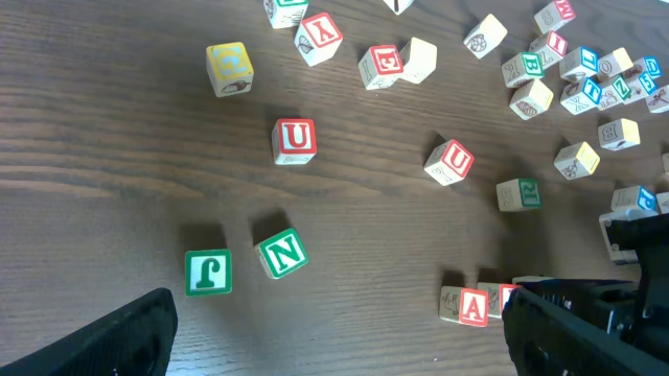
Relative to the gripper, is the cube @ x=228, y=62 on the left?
yes
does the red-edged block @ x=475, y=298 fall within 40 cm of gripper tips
yes
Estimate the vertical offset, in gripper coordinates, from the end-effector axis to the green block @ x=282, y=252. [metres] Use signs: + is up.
-0.081
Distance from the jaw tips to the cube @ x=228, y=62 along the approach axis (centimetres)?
21.6
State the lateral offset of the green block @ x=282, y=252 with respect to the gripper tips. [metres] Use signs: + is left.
+0.039
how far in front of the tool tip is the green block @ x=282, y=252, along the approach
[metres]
0.135
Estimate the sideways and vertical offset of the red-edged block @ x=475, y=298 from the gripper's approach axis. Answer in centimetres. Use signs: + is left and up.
[-12.3, -14.7]
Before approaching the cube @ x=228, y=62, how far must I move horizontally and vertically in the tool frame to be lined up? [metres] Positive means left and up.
[+0.086, +0.044]
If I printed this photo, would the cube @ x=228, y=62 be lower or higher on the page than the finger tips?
higher
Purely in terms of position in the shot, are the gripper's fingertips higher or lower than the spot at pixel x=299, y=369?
higher
